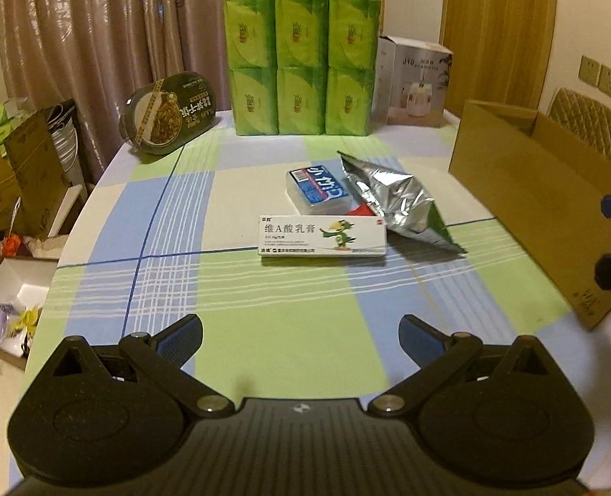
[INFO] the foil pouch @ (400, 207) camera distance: 31 cm
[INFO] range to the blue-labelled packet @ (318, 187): 33 cm
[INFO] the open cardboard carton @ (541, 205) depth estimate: 27 cm
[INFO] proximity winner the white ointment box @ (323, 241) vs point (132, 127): the white ointment box @ (323, 241)
